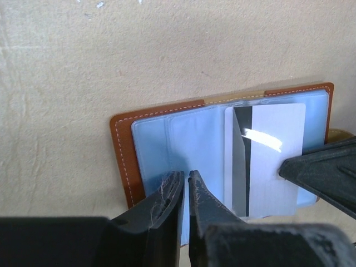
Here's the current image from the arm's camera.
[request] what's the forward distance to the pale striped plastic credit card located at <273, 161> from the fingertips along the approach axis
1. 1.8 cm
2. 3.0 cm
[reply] 1
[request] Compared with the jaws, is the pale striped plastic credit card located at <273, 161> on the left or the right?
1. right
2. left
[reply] 1
